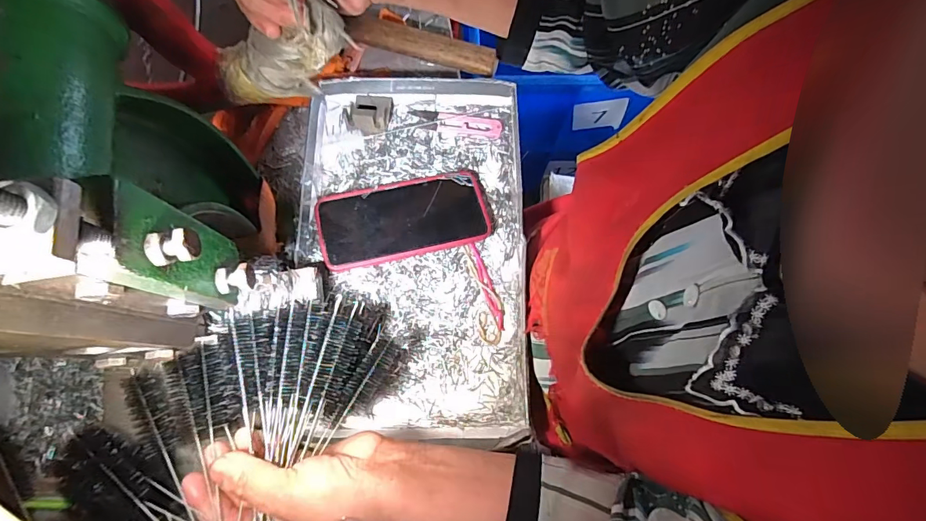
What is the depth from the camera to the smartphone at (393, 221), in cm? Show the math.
Edges: (318, 237), (487, 202)
True size across the line of sight ≈ 16.8 cm
Apparent size = √((487 - 318)² + (237 - 202)²) = 173 px
Focal length ≈ 440 px
Depth = focal length · true size / apparent size = 440 · 16.8 / 173 = 42.7 cm
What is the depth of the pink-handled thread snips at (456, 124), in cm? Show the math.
Edges: (411, 114), (503, 124)
True size across the line of sight ≈ 10.1 cm
Apparent size = √((503 - 411)² + (124 - 114)²) = 93 px
Depth = focal length · true size / apparent size = 440 · 10.1 / 93 = 47.8 cm
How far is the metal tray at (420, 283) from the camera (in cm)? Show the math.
Edges: (406, 78), (415, 439)
True size across the line of sight ≈ 35.3 cm
Apparent size = √((415 - 406)² + (439 - 78)²) = 361 px
Depth = focal length · true size / apparent size = 440 · 35.3 / 361 = 43.0 cm
